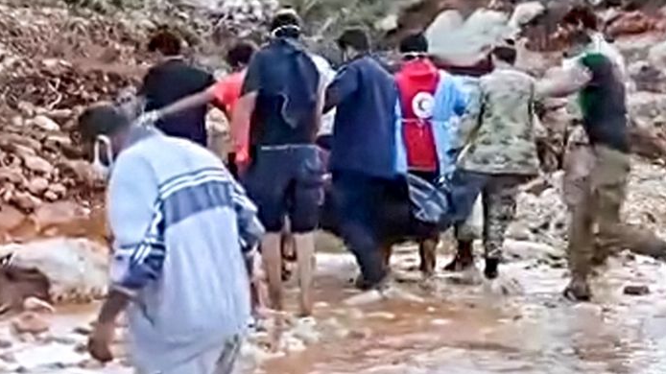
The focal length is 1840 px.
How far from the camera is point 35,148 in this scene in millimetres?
16192

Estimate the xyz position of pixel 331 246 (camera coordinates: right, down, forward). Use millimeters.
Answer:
(-10, 428, 13128)

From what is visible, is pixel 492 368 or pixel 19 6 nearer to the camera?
pixel 492 368

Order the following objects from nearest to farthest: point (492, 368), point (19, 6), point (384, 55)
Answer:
point (492, 368) < point (384, 55) < point (19, 6)

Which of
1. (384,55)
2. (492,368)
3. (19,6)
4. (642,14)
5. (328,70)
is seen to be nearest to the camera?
(492,368)

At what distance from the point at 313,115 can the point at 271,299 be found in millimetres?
1136

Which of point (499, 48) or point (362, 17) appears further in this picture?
point (362, 17)

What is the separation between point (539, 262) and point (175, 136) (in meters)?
7.25

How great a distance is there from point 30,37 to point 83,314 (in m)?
12.5

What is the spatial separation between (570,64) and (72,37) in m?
14.0

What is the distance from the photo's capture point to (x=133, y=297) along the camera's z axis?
5.05 m

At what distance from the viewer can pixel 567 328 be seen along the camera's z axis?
32.5ft

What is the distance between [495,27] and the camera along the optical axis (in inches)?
1320

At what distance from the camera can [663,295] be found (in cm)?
1103

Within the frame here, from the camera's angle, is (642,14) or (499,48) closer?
(499,48)

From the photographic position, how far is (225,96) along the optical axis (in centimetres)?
975

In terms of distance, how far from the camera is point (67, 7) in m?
25.5

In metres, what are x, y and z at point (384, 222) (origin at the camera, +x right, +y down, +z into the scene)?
(0.31, 0.21, 10.96)

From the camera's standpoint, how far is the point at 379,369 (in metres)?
8.80

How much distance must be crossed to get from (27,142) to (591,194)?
7283 mm

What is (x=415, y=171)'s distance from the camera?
36.2ft

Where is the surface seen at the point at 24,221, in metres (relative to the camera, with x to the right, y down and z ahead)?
(-2.39, 0.26, 14.34)

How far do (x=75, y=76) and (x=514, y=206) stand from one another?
9.50m
